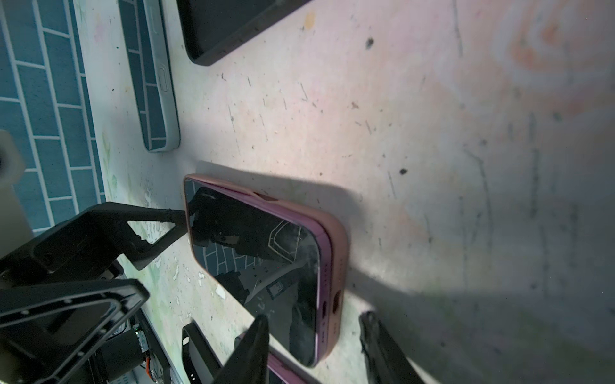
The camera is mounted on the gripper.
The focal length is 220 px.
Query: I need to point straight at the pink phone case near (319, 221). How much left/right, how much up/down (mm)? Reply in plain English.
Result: Translate 4 millimetres right and 37 millimetres up.
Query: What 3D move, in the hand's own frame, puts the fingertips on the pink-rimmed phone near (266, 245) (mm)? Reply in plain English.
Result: Go 21 millimetres left, 22 millimetres up and 23 millimetres forward.
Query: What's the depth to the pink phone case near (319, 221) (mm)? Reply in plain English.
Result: 94 millimetres, roughly.
